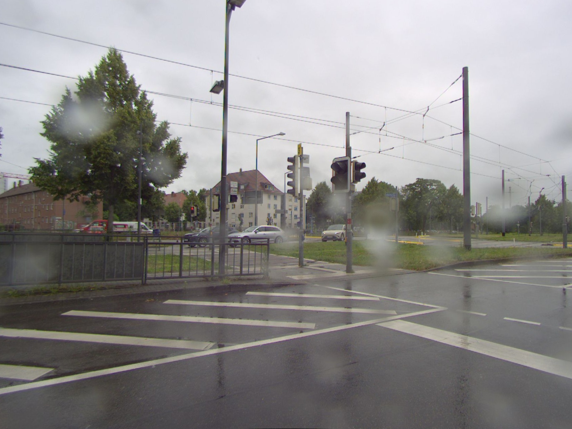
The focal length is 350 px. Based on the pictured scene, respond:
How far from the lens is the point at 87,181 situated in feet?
89.4

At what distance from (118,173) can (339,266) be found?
72.9 ft

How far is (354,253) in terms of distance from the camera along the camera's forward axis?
15596 millimetres

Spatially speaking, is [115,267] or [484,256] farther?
[484,256]

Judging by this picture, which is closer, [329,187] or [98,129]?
[329,187]

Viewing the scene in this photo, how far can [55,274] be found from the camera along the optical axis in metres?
6.37

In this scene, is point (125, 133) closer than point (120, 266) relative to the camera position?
No

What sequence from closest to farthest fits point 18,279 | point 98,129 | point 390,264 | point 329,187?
point 18,279 → point 329,187 → point 390,264 → point 98,129

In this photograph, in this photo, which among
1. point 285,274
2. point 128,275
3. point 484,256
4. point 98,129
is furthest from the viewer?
point 98,129

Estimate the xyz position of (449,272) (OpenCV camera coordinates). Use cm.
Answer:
(456, 156, 971)

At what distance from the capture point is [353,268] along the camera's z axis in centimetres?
1039

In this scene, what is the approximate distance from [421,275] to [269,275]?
498cm

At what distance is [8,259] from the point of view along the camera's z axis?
602cm

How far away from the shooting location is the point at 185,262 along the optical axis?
39.6 ft

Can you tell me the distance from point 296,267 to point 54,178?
23.6 meters

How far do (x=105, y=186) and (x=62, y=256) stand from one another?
23.8 meters

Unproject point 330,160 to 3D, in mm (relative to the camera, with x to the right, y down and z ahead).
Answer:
(1289, -1488, 10099)

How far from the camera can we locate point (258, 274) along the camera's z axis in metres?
8.55

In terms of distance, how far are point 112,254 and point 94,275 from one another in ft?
1.59

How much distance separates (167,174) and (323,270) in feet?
82.9

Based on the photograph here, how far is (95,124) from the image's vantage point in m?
26.4

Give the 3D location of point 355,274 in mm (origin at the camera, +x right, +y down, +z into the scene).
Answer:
(1807, 1513, 9149)

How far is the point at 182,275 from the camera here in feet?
25.5
